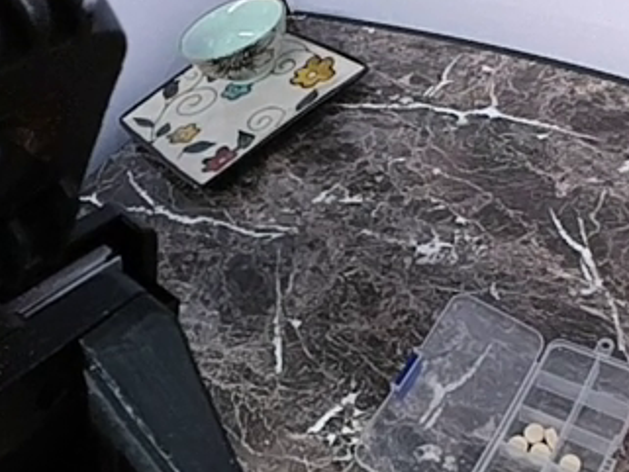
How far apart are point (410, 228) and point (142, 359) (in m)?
0.41

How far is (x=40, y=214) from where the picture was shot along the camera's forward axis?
0.08 meters

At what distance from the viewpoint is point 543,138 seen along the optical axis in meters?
0.53

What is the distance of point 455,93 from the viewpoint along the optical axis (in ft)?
1.99

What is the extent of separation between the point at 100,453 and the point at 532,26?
1.983 feet

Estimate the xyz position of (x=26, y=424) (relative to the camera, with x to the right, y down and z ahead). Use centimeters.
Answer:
(-5.4, 3.5, 11.5)

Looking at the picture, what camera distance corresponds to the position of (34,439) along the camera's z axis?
124 millimetres

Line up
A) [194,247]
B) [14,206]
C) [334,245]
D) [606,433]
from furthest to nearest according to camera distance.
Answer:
[194,247], [334,245], [606,433], [14,206]

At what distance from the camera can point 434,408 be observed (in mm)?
399

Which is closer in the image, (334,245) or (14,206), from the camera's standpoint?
(14,206)

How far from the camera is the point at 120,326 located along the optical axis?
0.394 feet

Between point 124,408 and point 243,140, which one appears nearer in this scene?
point 124,408

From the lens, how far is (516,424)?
1.213ft

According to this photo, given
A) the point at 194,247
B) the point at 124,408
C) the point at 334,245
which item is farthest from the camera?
the point at 194,247

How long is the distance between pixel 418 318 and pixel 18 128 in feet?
1.33

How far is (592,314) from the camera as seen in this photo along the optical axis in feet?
1.34

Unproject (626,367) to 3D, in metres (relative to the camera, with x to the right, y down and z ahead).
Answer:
(0.189, 0.075, 0.371)

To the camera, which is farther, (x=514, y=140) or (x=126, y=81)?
(x=126, y=81)

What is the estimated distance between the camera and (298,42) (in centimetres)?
72.8

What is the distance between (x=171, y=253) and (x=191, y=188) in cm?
8.1

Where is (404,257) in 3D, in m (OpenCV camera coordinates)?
(0.066, 0.015, 0.492)

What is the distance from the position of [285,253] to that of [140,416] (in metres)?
0.42

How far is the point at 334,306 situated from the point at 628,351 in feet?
0.68
